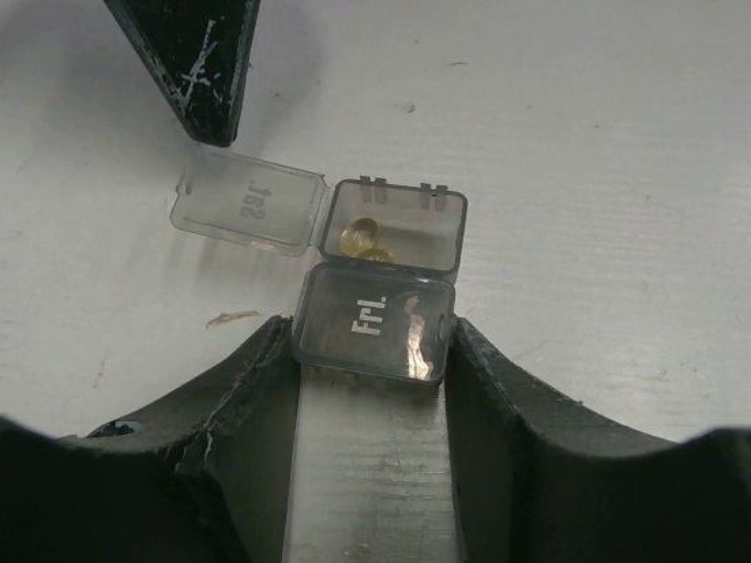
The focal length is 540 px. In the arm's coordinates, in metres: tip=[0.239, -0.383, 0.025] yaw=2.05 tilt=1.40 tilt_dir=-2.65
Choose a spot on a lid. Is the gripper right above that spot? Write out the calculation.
Lid: pixel (368, 322)
Spot straight below the gripper: (374, 331)
Gap right in the picture ≈ 0.000 m
Gap up in the picture ≈ -0.004 m
Picture right, in the arm's axes = (cos(yaw), sin(yaw)) = (cos(2.05), sin(2.05)) = (-0.461, 0.887)
Picture up, in the arm's axes = (-sin(yaw), cos(yaw)) = (-0.887, -0.461)
Move = gap right × picture right + gap up × picture up = 0.000 × (-0.461, 0.887) + (-0.004) × (-0.887, -0.461) = (0.004, 0.002) m
Goal = tip + move = (0.239, -0.383) + (0.004, 0.002) = (0.243, -0.381) m
Length of the move = √(0.004² + 0.002²) = 0.004 m
Lined up (within 0.02 m)? 0.004 < 0.02, so yes
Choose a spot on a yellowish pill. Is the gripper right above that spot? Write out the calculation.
Yellowish pill: pixel (360, 237)
Spot straight below the gripper: (374, 331)
Gap right in the picture ≈ -0.003 m
Gap up in the picture ≈ 0.021 m
Picture right, in the arm's axes = (cos(yaw), sin(yaw)) = (cos(2.05), sin(2.05)) = (-0.461, 0.887)
Picture up, in the arm's axes = (-sin(yaw), cos(yaw)) = (-0.887, -0.461)
Move = gap right × picture right + gap up × picture up = -0.003 × (-0.461, 0.887) + 0.021 × (-0.887, -0.461) = (-0.017, -0.012) m
Goal = tip + move = (0.239, -0.383) + (-0.017, -0.012) = (0.222, -0.395) m
Length of the move = √((-0.017)² + (-0.012)²) = 0.021 m
Lined up (within 0.02 m)? 0.021 ≥ 0.02, so no
